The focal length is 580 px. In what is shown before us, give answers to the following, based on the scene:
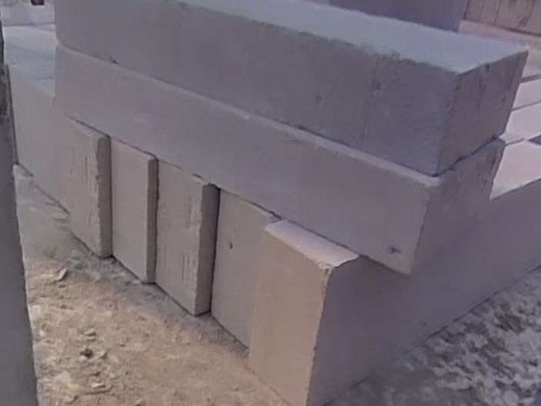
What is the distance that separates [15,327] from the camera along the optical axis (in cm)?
26.2

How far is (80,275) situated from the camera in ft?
2.839

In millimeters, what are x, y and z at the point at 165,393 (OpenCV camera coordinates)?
(-121, 219, 663)

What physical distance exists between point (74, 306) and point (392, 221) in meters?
0.472

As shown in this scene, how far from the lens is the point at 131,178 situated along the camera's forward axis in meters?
0.830

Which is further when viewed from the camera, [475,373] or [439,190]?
[475,373]

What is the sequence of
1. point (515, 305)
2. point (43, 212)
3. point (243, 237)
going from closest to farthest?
point (243, 237), point (515, 305), point (43, 212)

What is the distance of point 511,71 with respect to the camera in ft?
2.021

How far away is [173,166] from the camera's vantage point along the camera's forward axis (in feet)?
2.452

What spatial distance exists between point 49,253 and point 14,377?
2.202ft

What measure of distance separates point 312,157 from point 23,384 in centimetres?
38.7

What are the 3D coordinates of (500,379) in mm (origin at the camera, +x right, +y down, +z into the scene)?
(302, 231, 757)

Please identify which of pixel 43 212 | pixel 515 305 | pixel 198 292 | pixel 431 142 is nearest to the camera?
pixel 431 142

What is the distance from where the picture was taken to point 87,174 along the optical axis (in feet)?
2.824

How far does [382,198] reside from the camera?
563 mm

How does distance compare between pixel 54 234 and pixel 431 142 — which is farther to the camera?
pixel 54 234

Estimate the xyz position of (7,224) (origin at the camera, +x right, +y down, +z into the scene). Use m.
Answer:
(-0.109, 0.009, 0.238)

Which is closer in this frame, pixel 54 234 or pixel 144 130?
pixel 144 130

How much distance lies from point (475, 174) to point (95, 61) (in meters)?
0.501

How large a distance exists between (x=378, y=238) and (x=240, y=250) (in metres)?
0.202

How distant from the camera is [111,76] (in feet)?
2.519

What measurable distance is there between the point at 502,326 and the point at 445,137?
455mm

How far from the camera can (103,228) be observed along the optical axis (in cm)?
88.9
